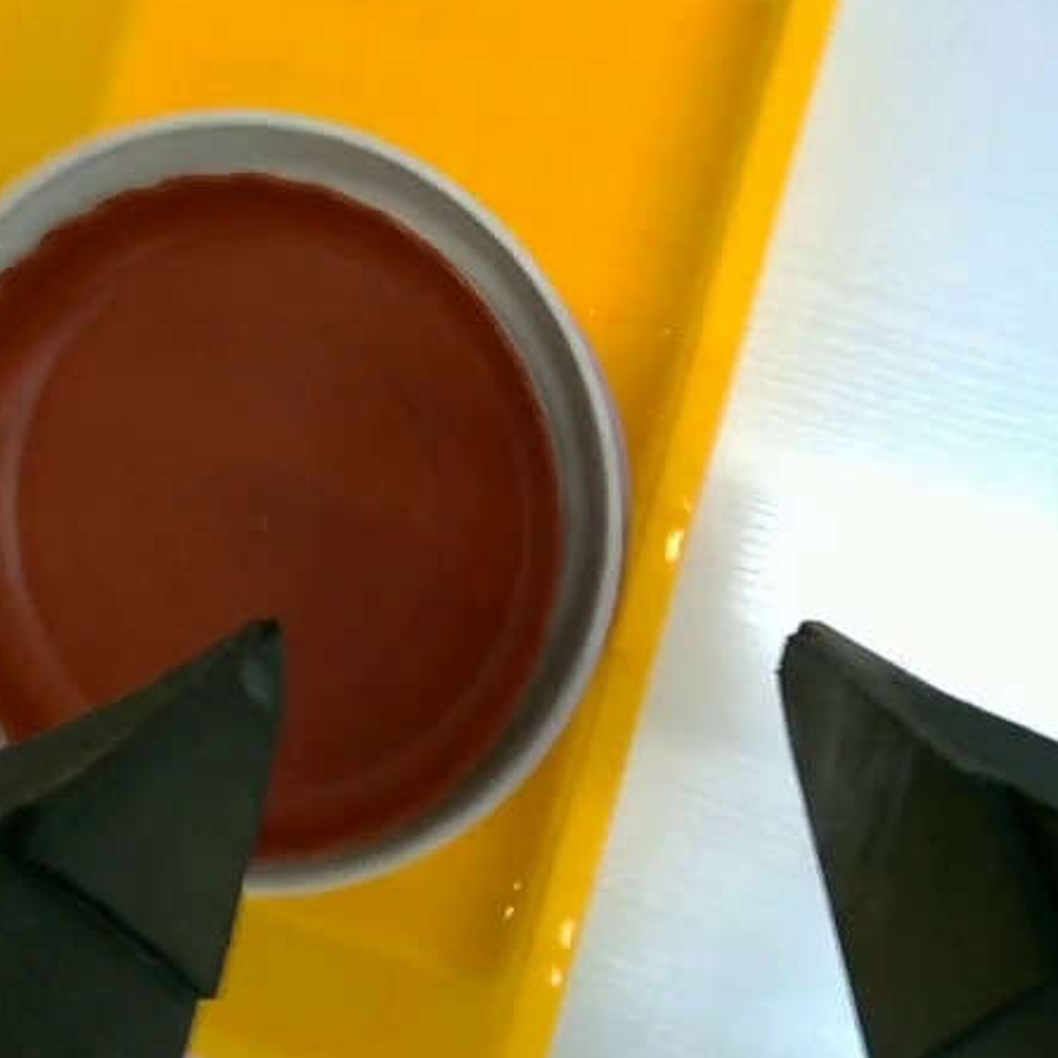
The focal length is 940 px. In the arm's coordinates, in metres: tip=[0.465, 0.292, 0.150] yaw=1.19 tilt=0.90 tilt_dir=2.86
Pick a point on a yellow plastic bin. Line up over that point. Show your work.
Yellow plastic bin: at (746, 164)
Spot straight below the gripper: (578, 604)
Gap right in the image ~ 0.043 m
Gap up in the image ~ 0.112 m
Image right, in the arm's axes = (cos(yaw), sin(yaw)) = (cos(1.19), sin(1.19)) = (0.372, 0.928)
Image up, in the arm's axes = (-sin(yaw), cos(yaw)) = (-0.928, 0.372)
Move = gap right * image right + gap up * image up = 0.043 * (0.372, 0.928) + 0.112 * (-0.928, 0.372) = (-0.088, 0.082) m
Target = tip + move = (0.465, 0.292) + (-0.088, 0.082) = (0.377, 0.374) m
Distance to move = sqrt((-0.088)**2 + 0.082**2) = 0.120 m
Already lined up (within 0.02 m)? 0.120 >= 0.02, so no
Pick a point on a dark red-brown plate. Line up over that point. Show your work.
Dark red-brown plate: at (237, 507)
Spot straight below the gripper: (578, 604)
Gap right in the image ~ -0.093 m
Gap up in the image ~ 0.025 m
Image right, in the arm's axes = (cos(yaw), sin(yaw)) = (cos(1.19), sin(1.19)) = (0.372, 0.928)
Image up, in the arm's axes = (-sin(yaw), cos(yaw)) = (-0.928, 0.372)
Move = gap right * image right + gap up * image up = -0.093 * (0.372, 0.928) + 0.025 * (-0.928, 0.372) = (-0.058, -0.077) m
Target = tip + move = (0.465, 0.292) + (-0.058, -0.077) = (0.407, 0.215) m
Distance to move = sqrt((-0.058)**2 + (-0.077)**2) = 0.096 m
Already lined up (within 0.02 m)? 0.096 >= 0.02, so no
